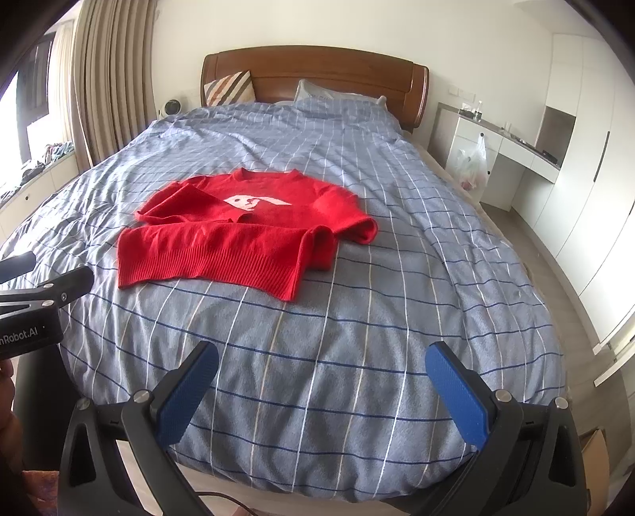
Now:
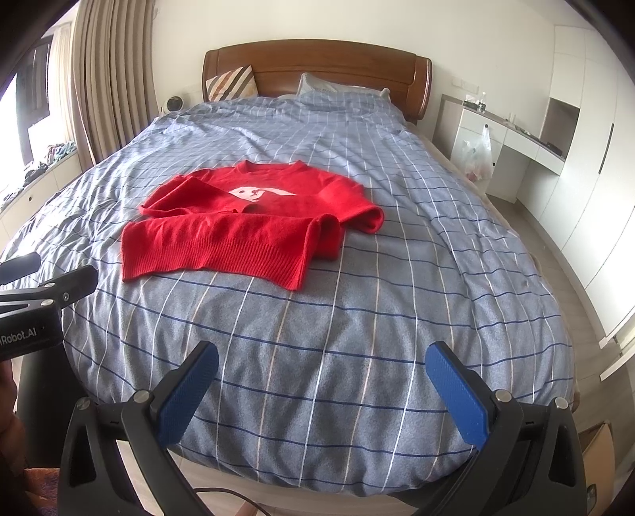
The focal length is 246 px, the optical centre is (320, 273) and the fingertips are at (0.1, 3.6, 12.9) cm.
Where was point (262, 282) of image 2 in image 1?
[256, 293]
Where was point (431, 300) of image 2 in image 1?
[423, 311]
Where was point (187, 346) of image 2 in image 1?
[182, 354]
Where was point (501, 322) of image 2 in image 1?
[492, 333]
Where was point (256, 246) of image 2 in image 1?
[251, 257]
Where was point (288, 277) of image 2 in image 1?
[282, 288]
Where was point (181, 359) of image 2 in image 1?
[177, 365]
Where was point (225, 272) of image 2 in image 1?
[220, 282]
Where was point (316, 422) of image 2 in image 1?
[308, 430]
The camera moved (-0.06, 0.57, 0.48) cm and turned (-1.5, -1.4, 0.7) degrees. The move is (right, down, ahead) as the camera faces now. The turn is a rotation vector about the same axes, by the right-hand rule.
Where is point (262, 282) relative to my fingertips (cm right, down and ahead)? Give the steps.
In image 1: (256, 293)
Lens distortion: small
Without the rotation = (256, 293) rotated by (1.5, 1.4, -0.7) degrees = (263, 287)
Disparity in y = 287 - 282 = 5 px, too small to triangulate
Depth ≈ 27.1 cm
Right of the camera ≈ -6.5 cm
Down from the camera ≈ 1.1 cm
Offset = (right, down, depth) - fingertips = (-6.5, 1.1, 27.1) - (0.1, 3.6, 12.9) = (-6.6, -2.5, 14.2) cm
Would closing now pinch that exact spot? no
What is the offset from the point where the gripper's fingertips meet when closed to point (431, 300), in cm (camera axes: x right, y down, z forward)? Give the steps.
In image 1: (423, 311)
Lens distortion: small
Without the rotation = (423, 311) rotated by (1.5, 1.4, -0.7) degrees = (430, 303)
Disparity in y = 303 - 300 = 3 px, too small to triangulate
Depth ≈ 27.9 cm
Right of the camera ≈ 13.7 cm
Down from the camera ≈ 3.4 cm
Offset = (right, down, depth) - fingertips = (13.7, 3.4, 27.9) - (0.1, 3.6, 12.9) = (13.6, -0.2, 15.0) cm
Would closing now pinch that exact spot? no
